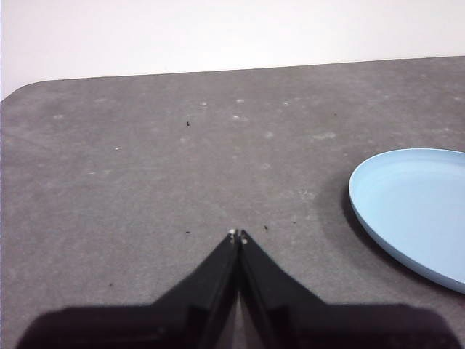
- Looking down the gripper's axis, how far ahead of the tips is the plate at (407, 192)?
- Approximately 20.4 cm.
- You're trying to reach the plate. Move left or right?
- Right, no doubt.
